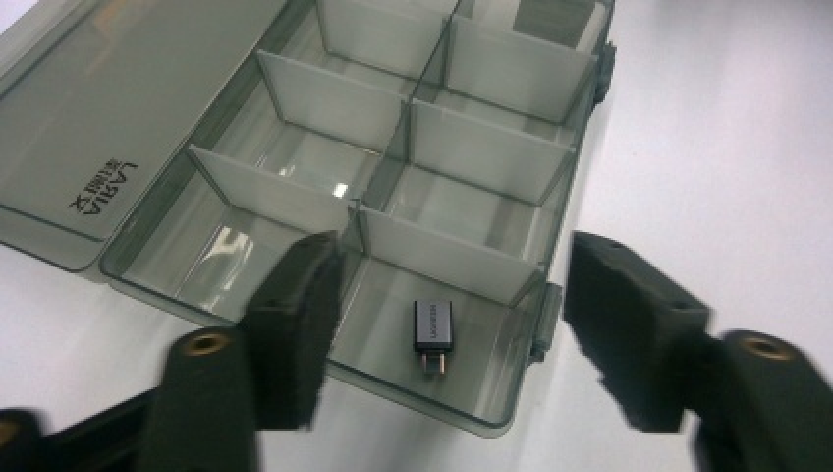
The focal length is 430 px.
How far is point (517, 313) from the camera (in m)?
0.17
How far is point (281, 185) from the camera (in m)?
0.15
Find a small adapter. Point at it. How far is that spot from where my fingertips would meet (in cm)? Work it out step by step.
Where the fingertips would meet: at (452, 264), depth ≈ 11.4 cm
Small adapter: at (433, 309), depth ≈ 16.2 cm
Forward = object depth − fingertip depth = 16.2 − 11.4 = 4.8 cm
Right of the fingertips ≈ -0.3 cm
Down from the fingertips ≈ 2.0 cm
Distance = √(forward² + right² + down²) = √(4.8² + (-0.3)² + 2.0²) = 5.2 cm
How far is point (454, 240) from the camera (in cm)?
13.6
